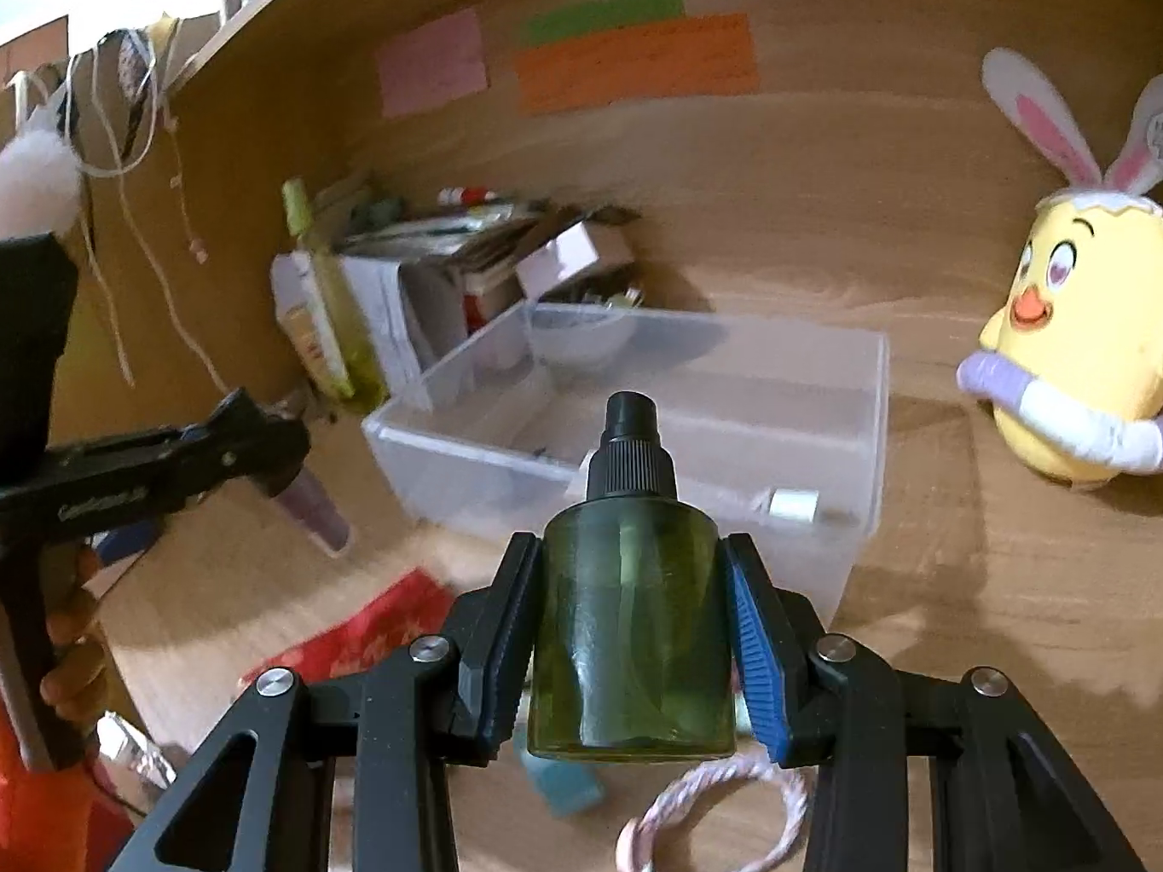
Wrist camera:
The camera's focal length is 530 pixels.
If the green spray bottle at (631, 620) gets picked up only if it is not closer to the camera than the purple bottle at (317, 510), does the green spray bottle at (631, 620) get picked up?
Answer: no
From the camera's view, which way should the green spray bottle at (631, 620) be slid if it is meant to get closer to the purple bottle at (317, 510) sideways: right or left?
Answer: left
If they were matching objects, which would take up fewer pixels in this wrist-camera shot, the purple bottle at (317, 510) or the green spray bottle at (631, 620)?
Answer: the purple bottle
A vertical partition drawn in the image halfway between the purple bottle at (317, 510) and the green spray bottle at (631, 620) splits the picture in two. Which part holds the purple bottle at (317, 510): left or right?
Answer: left
